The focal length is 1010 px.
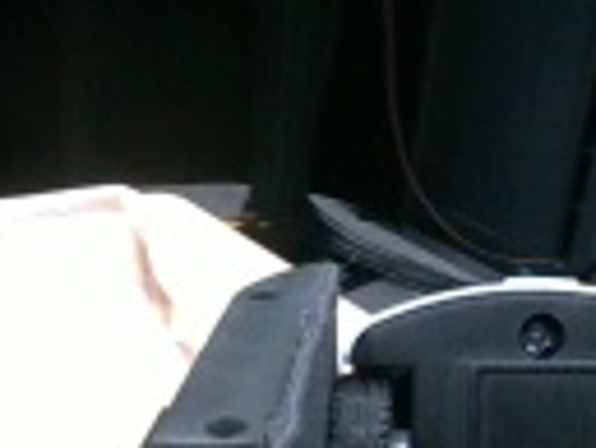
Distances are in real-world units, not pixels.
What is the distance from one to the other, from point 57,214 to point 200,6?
4.549 feet

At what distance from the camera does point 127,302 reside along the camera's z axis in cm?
64.5

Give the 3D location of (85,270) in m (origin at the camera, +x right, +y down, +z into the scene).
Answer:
(-0.133, 0.031, 0.678)

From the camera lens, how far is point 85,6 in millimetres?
1548

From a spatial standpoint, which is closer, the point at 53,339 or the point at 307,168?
the point at 53,339

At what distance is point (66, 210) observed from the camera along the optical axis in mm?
320

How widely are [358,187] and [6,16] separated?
65.1cm

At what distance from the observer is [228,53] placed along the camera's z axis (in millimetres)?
1736

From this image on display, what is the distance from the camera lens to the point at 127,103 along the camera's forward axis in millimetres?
1664

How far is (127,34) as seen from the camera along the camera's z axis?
1.604m

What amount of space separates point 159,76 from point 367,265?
1.600 ft

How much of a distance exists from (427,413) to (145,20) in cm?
157.4

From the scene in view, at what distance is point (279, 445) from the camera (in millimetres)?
74

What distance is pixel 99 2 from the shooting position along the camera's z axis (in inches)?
61.21

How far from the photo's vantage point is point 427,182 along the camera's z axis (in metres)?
1.769

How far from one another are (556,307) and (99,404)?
1.610 feet

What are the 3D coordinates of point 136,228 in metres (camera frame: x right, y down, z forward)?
(-0.048, 0.002, 0.323)

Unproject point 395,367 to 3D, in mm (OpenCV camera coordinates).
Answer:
(10, 14, 96)

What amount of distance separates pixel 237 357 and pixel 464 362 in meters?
0.022
